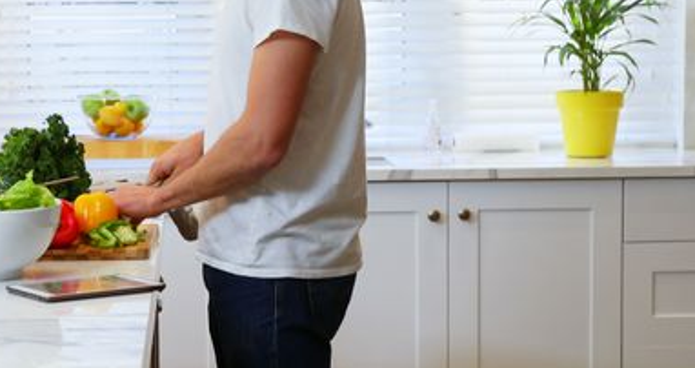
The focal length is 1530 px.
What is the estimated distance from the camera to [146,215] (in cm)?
230

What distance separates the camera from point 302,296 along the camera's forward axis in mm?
2330

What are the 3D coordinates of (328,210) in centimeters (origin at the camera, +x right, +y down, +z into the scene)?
(-3, 4, 235)

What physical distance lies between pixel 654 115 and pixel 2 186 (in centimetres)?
254

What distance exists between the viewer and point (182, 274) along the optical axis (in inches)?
148

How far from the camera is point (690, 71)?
434 centimetres

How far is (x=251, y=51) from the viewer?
2.34 m

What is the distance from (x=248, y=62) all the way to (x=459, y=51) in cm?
202

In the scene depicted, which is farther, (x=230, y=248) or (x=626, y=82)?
(x=626, y=82)

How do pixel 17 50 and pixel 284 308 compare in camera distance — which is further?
pixel 17 50

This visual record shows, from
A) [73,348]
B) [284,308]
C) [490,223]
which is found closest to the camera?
[73,348]

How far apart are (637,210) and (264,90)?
177cm

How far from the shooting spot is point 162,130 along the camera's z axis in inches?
167

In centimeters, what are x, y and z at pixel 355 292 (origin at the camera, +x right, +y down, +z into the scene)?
(2, 27, 376)

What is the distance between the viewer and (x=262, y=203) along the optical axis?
2336 millimetres

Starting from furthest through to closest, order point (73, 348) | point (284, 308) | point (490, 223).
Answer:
point (490, 223)
point (284, 308)
point (73, 348)

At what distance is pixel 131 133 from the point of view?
3838mm

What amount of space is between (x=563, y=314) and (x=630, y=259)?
212 millimetres

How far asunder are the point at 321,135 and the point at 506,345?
1592mm

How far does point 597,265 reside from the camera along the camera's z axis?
12.5 feet

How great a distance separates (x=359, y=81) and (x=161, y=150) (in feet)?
5.02

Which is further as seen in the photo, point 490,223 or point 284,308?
point 490,223

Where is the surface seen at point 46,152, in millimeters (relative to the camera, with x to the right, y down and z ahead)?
(-477, -51, 2400)
